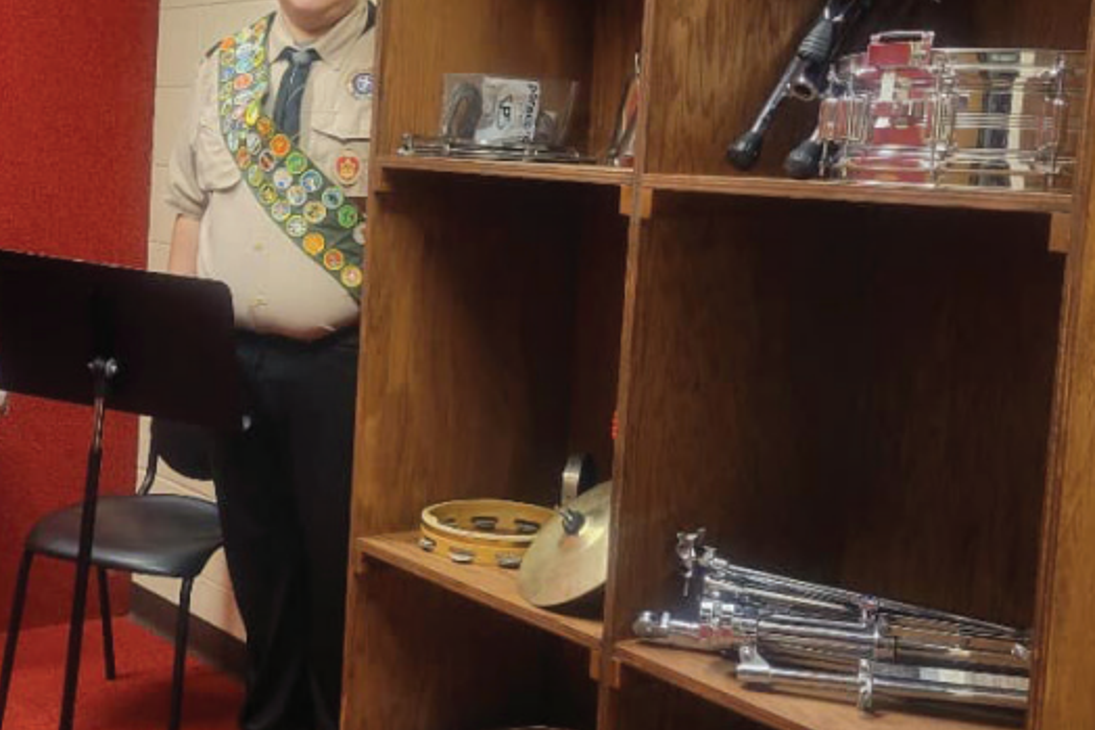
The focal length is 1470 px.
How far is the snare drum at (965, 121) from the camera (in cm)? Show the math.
Endpoints: (820, 102), (1082, 114)
Physical size ≈ 26.6 cm
Size in pixels = √((1082 - 820)² + (114 - 102)²) = 262 px
Distance from the camera = focal length × physical size / size in pixels = 1470 × 26.6 / 262 = 149.2 cm
